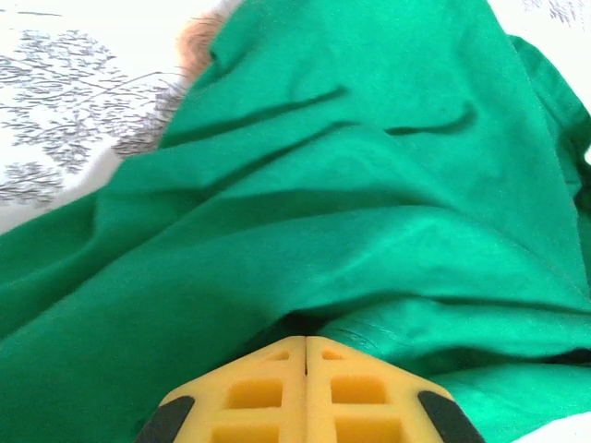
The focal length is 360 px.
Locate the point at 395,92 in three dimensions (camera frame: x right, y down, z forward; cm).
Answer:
(5.2, -6.9, 19.2)

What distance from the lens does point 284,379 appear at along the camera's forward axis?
0.229 ft

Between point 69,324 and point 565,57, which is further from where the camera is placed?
point 565,57

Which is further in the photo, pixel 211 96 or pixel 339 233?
pixel 211 96

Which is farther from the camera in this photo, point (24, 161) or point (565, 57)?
point (565, 57)

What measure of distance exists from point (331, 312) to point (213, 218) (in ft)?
0.172

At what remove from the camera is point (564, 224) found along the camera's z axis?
0.209 metres

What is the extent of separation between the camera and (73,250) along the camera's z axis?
126 millimetres

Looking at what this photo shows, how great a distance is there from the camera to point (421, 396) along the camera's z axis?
0.206ft

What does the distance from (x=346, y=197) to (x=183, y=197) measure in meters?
0.065

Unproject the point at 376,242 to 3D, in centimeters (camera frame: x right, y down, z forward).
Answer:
(2.6, 0.7, 12.2)

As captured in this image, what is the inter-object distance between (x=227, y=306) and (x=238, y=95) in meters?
0.090

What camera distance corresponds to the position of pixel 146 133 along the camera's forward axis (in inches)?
6.06

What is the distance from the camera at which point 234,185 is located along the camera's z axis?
0.133 m

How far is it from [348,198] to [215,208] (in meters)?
0.055

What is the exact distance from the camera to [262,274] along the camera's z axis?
112 mm

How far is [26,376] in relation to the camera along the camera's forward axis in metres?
0.098
